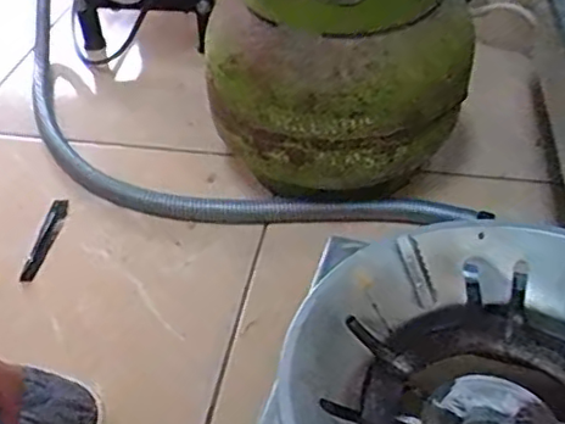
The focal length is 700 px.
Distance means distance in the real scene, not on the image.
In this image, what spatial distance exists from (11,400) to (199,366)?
0.334 m

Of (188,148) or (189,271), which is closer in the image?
(189,271)

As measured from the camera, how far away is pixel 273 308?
1.989 feet

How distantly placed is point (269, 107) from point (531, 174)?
0.983 ft

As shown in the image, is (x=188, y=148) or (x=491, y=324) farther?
(x=188, y=148)

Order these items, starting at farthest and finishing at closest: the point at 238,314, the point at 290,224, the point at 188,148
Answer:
the point at 188,148
the point at 290,224
the point at 238,314

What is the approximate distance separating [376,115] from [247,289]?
0.191 m

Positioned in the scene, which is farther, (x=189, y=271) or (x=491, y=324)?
(x=189, y=271)

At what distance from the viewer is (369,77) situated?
58.7 cm

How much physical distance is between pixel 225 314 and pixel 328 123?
0.622ft

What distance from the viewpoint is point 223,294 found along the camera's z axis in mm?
631

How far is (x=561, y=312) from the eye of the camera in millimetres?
455

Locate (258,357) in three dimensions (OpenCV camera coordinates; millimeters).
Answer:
(-20, 121, 580)

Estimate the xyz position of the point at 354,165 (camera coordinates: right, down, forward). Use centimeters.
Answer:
(6.5, -4.2, 63.2)

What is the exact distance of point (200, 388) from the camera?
564 millimetres

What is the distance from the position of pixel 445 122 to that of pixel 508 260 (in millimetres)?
206

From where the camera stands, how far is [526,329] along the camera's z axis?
0.468 meters

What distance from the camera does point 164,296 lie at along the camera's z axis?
631 mm

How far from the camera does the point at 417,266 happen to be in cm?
46.8

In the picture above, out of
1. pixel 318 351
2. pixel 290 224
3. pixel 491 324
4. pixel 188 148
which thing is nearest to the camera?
pixel 318 351

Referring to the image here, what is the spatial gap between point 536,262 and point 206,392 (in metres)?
0.271

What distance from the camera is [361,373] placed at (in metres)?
0.427

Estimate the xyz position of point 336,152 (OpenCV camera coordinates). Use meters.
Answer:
(0.048, -0.052, 0.620)
